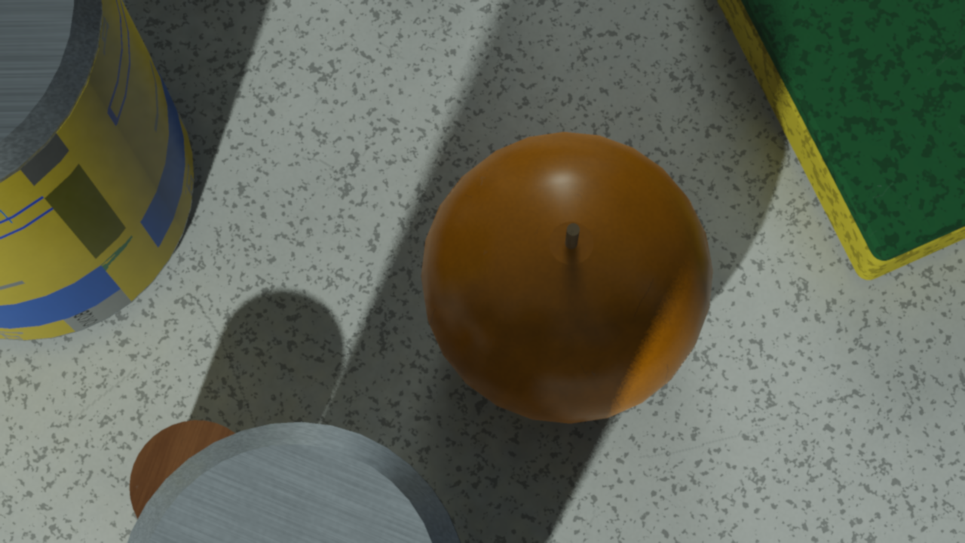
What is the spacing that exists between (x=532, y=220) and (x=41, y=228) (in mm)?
95

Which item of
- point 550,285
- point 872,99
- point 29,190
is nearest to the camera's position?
point 29,190

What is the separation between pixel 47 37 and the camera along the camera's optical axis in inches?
12.67

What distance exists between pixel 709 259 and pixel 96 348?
0.14 metres

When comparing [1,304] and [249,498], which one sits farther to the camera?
[1,304]

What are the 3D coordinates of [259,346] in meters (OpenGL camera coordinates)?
(-0.051, -0.017, -0.421)

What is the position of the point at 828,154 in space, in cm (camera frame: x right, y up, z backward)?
(7.6, 2.6, -40.5)

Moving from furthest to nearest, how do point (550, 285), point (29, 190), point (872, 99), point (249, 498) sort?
1. point (872, 99)
2. point (550, 285)
3. point (29, 190)
4. point (249, 498)

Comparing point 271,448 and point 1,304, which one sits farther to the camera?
point 1,304

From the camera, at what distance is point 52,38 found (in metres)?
0.32

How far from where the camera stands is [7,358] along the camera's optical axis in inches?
16.55

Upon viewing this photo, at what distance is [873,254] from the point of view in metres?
0.40

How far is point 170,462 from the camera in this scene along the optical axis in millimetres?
380

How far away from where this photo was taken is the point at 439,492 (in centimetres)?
41.2

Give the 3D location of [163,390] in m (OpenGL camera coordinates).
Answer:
(-0.072, -0.027, -0.418)

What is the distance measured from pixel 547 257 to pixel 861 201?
7.9cm

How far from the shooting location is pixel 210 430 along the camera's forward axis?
0.38m

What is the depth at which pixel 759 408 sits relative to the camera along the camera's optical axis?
0.42 m

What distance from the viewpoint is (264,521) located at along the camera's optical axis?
27.7cm

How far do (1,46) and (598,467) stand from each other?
0.540 feet

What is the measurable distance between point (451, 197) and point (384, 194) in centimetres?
4.7

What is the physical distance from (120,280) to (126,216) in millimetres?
27

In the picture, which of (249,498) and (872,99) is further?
(872,99)
